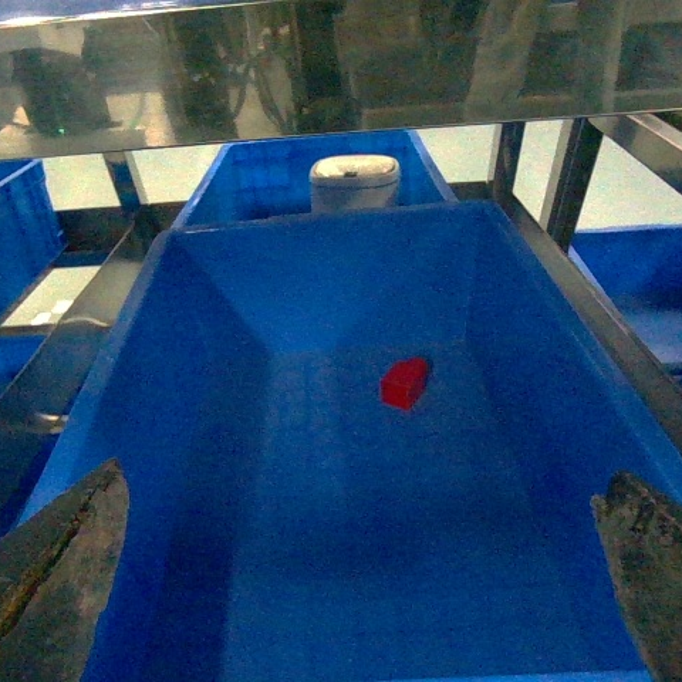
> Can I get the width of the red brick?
4.4 centimetres.
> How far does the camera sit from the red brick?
58.5 centimetres.
